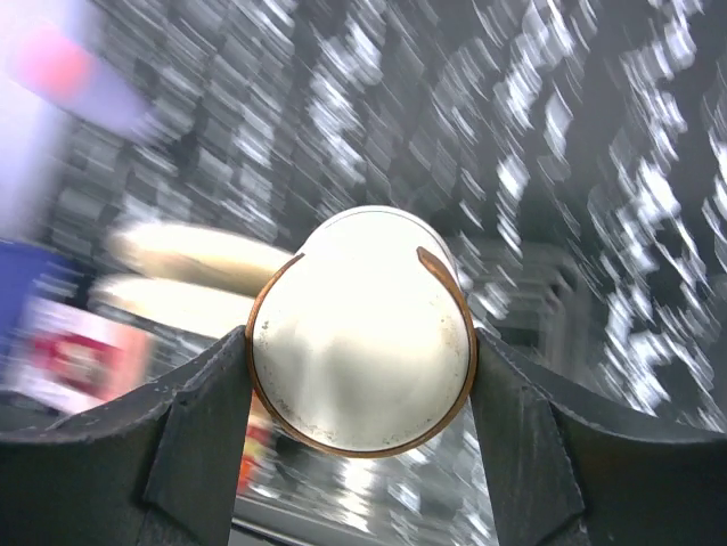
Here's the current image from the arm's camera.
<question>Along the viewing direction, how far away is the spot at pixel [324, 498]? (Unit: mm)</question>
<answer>436mm</answer>
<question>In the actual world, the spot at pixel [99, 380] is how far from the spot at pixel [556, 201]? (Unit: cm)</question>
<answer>57.4cm</answer>
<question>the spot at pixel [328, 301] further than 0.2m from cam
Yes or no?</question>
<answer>no</answer>
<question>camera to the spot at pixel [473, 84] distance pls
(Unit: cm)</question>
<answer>47.7cm</answer>
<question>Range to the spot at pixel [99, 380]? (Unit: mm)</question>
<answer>563mm</answer>
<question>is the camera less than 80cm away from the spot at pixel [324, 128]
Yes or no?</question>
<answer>yes</answer>
